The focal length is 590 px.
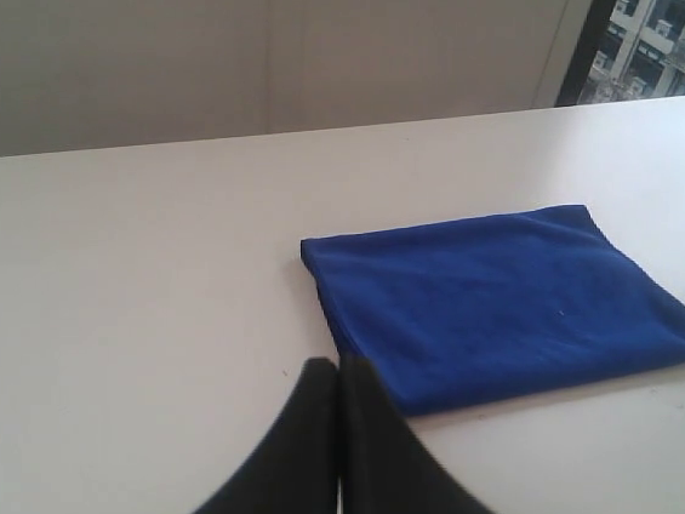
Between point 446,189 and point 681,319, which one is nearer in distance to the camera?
point 681,319

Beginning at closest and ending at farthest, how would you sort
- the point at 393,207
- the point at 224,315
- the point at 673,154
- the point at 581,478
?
the point at 581,478 < the point at 224,315 < the point at 393,207 < the point at 673,154

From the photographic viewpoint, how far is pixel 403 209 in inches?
24.47

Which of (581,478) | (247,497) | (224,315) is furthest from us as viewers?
(224,315)

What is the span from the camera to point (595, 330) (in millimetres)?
491

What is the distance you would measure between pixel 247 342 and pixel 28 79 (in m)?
0.573

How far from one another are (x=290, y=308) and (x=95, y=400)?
0.161m

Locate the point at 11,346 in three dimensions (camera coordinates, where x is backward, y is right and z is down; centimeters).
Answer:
(-43.8, -24.2, 6.5)

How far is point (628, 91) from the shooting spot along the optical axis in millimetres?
2363

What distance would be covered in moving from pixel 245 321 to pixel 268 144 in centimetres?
29.3

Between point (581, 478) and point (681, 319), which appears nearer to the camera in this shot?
point (581, 478)

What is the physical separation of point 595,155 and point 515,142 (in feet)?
0.324

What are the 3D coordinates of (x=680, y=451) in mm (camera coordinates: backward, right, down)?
(-421, 231, 133)

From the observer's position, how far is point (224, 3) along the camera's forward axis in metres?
0.834

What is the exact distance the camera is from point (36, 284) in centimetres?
48.8

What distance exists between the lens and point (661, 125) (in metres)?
0.851

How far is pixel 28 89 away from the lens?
2.642 feet

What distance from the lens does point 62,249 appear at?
1.724ft

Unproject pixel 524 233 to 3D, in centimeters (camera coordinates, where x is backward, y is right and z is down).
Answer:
(-58.6, 17.7, -2.3)

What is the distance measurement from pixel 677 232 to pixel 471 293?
10.85 inches

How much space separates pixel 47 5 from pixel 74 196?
32.8 cm

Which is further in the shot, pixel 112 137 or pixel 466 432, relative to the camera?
pixel 112 137

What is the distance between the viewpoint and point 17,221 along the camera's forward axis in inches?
21.64
